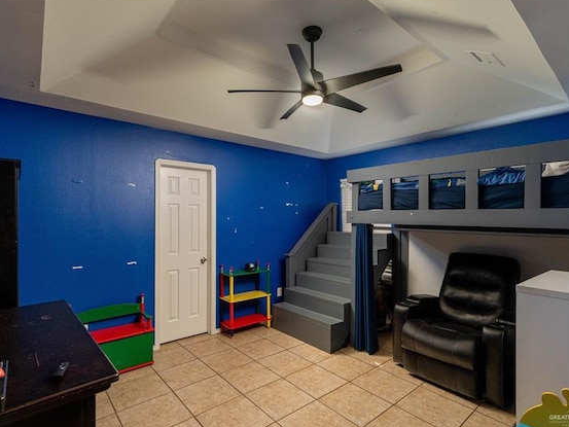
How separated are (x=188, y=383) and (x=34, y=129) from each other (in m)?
2.78

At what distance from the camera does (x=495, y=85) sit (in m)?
3.00

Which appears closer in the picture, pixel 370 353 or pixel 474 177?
pixel 474 177

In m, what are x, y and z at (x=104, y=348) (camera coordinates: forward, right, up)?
(2.89, -1.71, -1.28)

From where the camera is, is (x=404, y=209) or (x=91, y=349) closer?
(x=91, y=349)

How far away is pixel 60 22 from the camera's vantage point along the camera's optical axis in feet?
5.95

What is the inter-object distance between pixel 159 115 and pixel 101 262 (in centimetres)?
167

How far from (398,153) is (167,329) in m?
3.93

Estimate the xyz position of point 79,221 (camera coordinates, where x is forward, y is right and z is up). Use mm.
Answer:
(3072, -2076, -82)

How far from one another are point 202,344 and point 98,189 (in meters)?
2.13

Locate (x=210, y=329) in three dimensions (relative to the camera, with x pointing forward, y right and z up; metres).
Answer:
(4.05, -0.98, -1.54)

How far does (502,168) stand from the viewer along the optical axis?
2.54m

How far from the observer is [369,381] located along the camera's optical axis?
2887mm

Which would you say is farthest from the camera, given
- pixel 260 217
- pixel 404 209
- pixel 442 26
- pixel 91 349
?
pixel 260 217

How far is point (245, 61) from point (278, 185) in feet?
6.71

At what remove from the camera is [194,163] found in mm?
3886

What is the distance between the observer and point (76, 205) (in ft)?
10.0

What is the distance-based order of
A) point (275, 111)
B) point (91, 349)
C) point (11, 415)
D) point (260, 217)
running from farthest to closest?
1. point (260, 217)
2. point (275, 111)
3. point (91, 349)
4. point (11, 415)

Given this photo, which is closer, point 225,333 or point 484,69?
point 484,69

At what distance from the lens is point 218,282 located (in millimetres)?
4106

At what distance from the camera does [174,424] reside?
88.7 inches

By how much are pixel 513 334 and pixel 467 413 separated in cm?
71

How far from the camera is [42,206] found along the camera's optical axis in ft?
9.42
